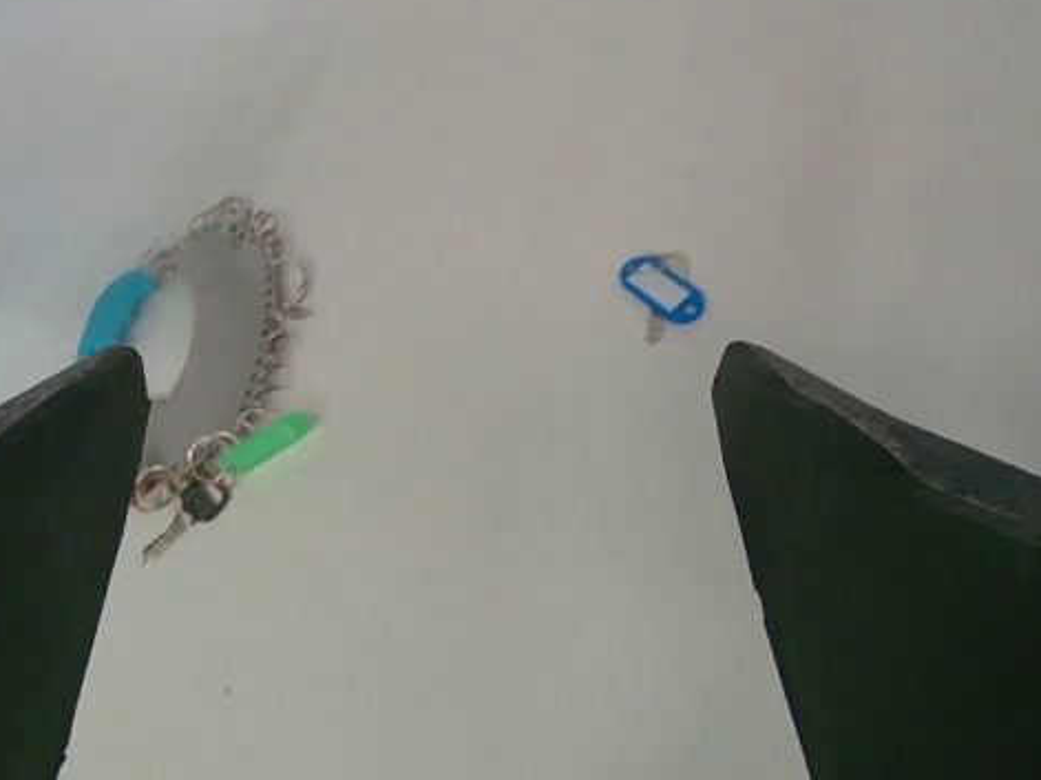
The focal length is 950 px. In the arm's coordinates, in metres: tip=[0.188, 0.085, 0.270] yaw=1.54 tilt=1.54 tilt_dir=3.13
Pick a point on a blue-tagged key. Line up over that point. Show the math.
Blue-tagged key: pixel (659, 290)
Where the gripper would land: (654, 708)
Error right in the picture: about 0.027 m
Error up in the picture: about 0.189 m
Picture right, in the arm's axes = (cos(yaw), sin(yaw)) = (cos(1.54), sin(1.54)) = (0.031, 1.000)
Picture up, in the arm's axes = (-sin(yaw), cos(yaw)) = (-1.000, 0.031)
Move = error right * picture right + error up * picture up = 0.027 * (0.031, 1.000) + 0.189 * (-1.000, 0.031) = (-0.188, 0.033) m
Target = tip + move = (0.188, 0.085) + (-0.188, 0.033) = (0.000, 0.118) m
Distance to move = sqrt((-0.188)^2 + 0.033^2) = 0.191 m
Already lined up (within 0.02 m)? 0.191 >= 0.02, so no
